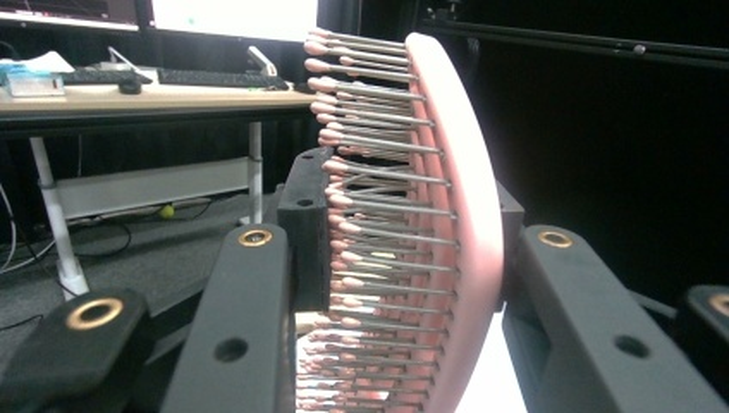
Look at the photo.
Q1. Let me know the depth of point (525, 114). (in inches)
A1. The range from the camera to point (525, 114) is 44.0 in.

Q2. Could you estimate how much farther point (184, 54) is from the camera than point (688, 131)? (in inches)
A2. The difference in camera distance, point (184, 54) minus point (688, 131), is 31.6 in.

Q3. Say the depth of point (220, 288). (in inches)
A3. The camera is separated from point (220, 288) by 2.4 in.

Q4. How far from the camera would you say point (134, 284) is? (in inches)
A4. In camera coordinates, point (134, 284) has a depth of 55.8 in.

